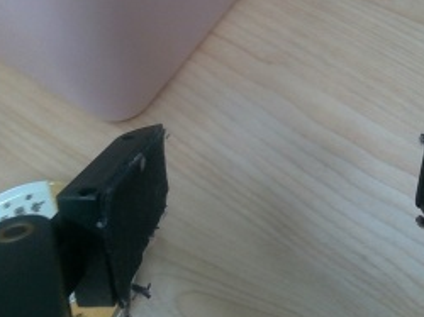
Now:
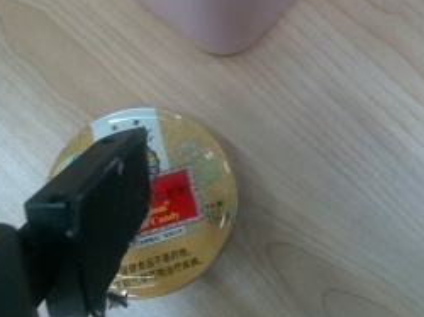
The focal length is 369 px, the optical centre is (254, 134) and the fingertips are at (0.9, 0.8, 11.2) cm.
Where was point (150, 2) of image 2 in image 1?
[44, 82]
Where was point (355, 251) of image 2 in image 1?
[261, 288]
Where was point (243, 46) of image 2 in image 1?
[138, 110]
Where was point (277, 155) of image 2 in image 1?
[178, 207]
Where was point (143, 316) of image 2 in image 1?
out of view
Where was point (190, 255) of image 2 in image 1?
out of view
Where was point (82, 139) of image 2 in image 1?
out of view
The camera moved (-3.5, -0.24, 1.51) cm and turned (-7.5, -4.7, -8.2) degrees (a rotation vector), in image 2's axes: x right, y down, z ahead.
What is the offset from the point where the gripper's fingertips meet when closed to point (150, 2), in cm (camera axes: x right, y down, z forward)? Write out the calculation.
In image 1: (44, 82)
Lens distortion: small
Corrected for the turn = (44, 82) rotated by (7.5, 4.7, 8.2) degrees = (89, 7)
Parallax in x = 89 − 150 = -61 px
Pixels from centre = 89 − 254 = -165 px
Depth = (focal length × move right − pixels from centre × move ahead) ÷ parallax = (369 × (-3.5) − (-165) × 1.51) ÷ (-61) = (-1291.5 − (-249.15)) ÷ (-61) = -1042.35 ÷ (-61) = 17.1 cm
Right of the camera = (x − centre x) × depth ÷ focal length = (150 − 254) × 17.1 ÷ 369 = -4.8 cm
Down from the camera = (y − centre y) × depth ÷ focal length = (2 − 134) × 17.1 ÷ 369 = -6.1 cm
From the fingertips = (right, down, depth) − fingertips = (-4.8, -6.1, 17.1) − (0.9, 0.8, 11.2) = (-5.7, -6.9, 5.9) cm
If I closed now, would that point be between the fingertips? no
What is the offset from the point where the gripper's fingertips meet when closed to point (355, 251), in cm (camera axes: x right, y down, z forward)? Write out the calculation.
In image 1: (261, 288)
Lens distortion: small
Corrected for the turn = (261, 288) rotated by (7.5, 4.7, 8.2) degrees = (273, 236)
Parallax in x = 273 − 355 = -82 px
Pixels from centre = 273 − 254 = 19 px
Depth = (focal length × move right − pixels from centre × move ahead) ÷ parallax = (369 × (-3.5) − 19 × 1.51) ÷ (-82) = (-1291.5 − 28.69) ÷ (-82) = -1320.19 ÷ (-82) = 16.1 cm
Right of the camera = (x − centre x) × depth ÷ focal length = (355 − 254) × 16.1 ÷ 369 = 4.4 cm
Down from the camera = (y − centre y) × depth ÷ focal length = (251 − 134) × 16.1 ÷ 369 = 5.1 cm
From the fingertips = (right, down, depth) − fingertips = (4.4, 5.1, 16.1) − (0.9, 0.8, 11.2) = (3.5, 4.3, 4.9) cm
If I closed now, would that point be between the fingertips? no
